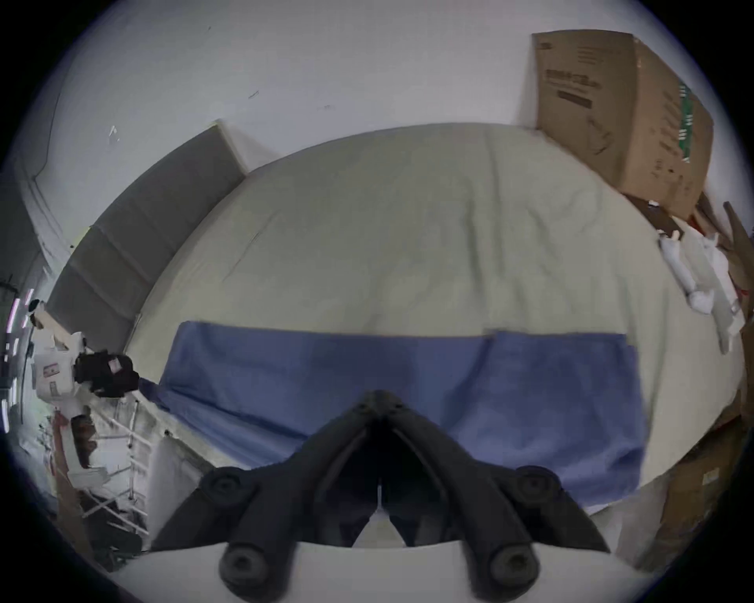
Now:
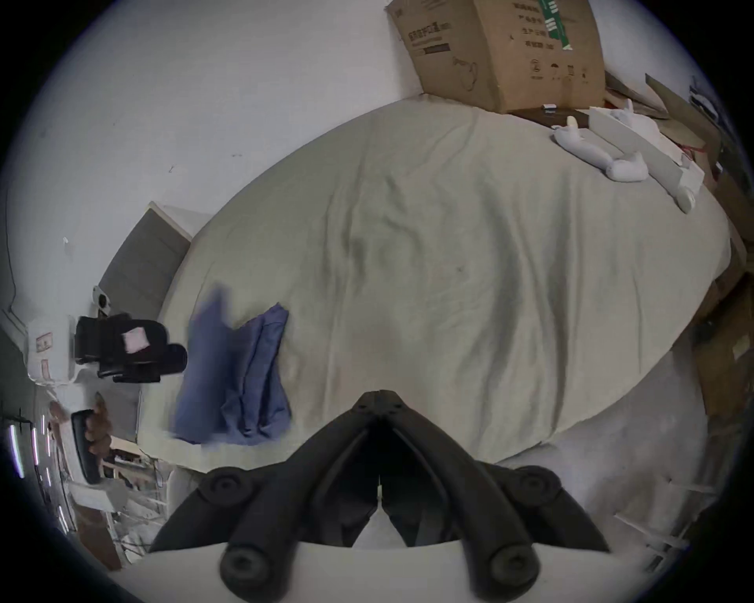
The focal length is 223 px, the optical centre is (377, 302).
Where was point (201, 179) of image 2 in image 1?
[281, 117]
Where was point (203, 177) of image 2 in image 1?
[284, 116]
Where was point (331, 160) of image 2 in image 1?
[454, 159]
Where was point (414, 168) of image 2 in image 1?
[558, 217]
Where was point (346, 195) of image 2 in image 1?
[491, 210]
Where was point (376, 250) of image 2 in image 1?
[539, 295]
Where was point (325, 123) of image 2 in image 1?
[433, 115]
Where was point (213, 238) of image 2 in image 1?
[280, 182]
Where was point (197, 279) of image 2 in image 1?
[254, 220]
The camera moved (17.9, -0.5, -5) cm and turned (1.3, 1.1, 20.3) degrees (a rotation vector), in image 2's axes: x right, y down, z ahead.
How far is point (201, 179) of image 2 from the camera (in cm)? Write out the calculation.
Match in image 1: (281, 117)
Lens distortion: too large to triangulate
Estimated depth ≈ 81.8 cm
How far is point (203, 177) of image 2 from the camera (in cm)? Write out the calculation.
Match in image 1: (284, 116)
Lens distortion: too large to triangulate
Estimated depth ≈ 81.4 cm
